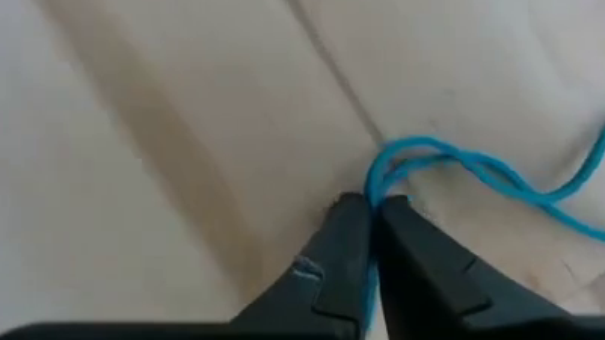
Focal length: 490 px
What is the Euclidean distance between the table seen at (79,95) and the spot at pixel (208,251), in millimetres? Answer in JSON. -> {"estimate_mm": 44}
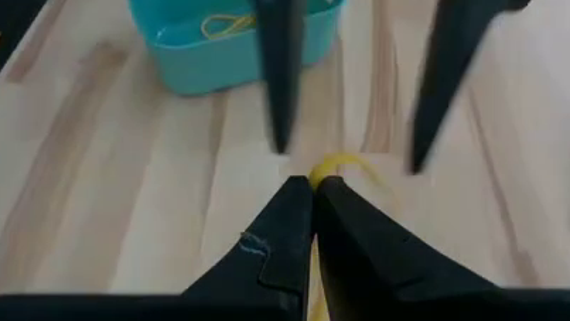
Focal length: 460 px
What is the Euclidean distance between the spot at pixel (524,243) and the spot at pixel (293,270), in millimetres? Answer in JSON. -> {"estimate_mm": 266}
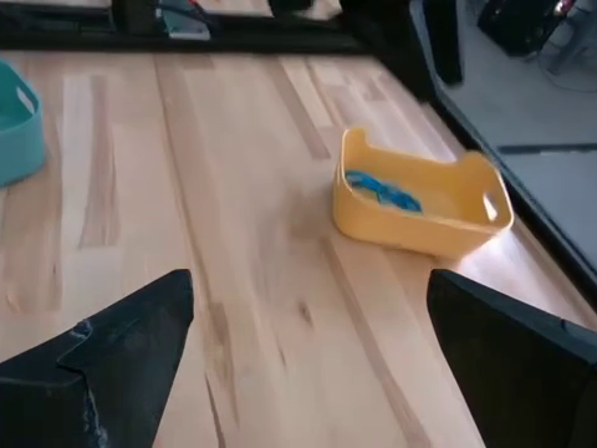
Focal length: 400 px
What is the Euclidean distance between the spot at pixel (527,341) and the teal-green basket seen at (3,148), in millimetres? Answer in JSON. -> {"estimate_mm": 352}
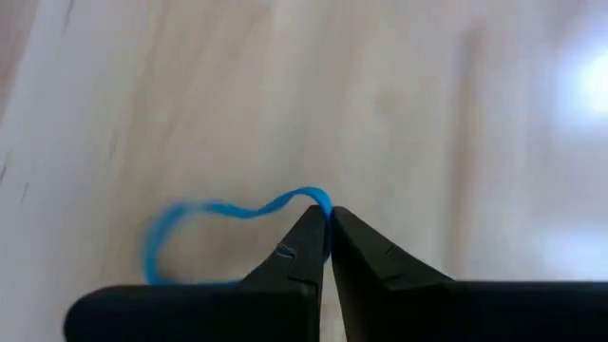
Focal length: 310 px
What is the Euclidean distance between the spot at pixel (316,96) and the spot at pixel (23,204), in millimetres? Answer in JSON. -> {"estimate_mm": 115}
